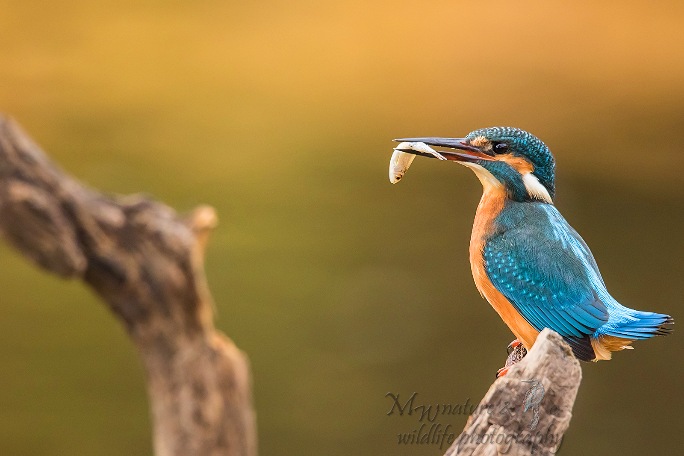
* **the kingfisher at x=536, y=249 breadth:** 4.9 cm.
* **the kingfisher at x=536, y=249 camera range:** 37.3 cm.
